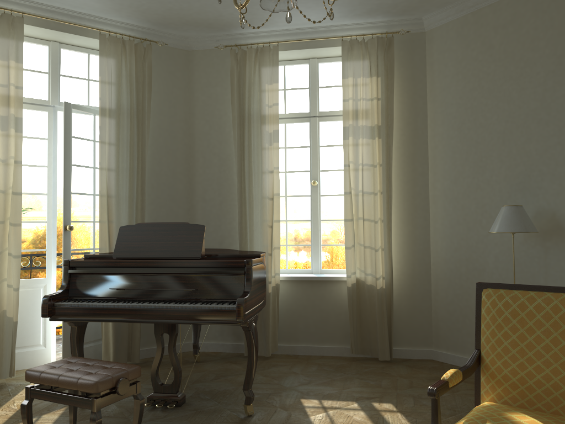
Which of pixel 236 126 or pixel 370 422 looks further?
pixel 236 126

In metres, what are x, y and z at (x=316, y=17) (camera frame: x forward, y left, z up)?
(5.14, -0.36, 2.04)

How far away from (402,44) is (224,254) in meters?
3.14

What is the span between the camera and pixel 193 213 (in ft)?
18.6

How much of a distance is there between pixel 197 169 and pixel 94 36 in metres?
1.76

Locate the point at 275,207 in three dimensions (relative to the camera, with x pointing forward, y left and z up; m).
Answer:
(5.32, 0.08, 0.05)

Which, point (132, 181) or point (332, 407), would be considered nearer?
point (332, 407)

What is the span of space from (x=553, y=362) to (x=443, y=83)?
3.56 m

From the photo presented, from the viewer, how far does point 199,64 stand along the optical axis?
18.8 ft

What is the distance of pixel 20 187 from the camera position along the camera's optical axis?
179 inches

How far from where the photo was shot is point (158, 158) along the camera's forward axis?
5.49 meters

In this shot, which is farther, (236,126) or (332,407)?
(236,126)

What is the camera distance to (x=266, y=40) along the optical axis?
5.56 meters

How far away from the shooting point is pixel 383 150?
5.15 meters

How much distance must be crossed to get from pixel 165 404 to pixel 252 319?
1009 millimetres

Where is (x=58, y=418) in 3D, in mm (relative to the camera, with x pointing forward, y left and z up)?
(3593, 1647, -1517)

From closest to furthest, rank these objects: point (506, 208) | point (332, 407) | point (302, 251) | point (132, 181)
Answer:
point (332, 407), point (506, 208), point (132, 181), point (302, 251)

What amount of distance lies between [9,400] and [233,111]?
346 centimetres

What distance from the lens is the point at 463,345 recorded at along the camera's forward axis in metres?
4.84

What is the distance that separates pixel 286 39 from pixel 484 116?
2313 millimetres

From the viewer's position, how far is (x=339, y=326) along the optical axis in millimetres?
5326

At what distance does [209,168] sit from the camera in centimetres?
566

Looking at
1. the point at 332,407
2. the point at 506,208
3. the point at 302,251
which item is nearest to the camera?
the point at 332,407
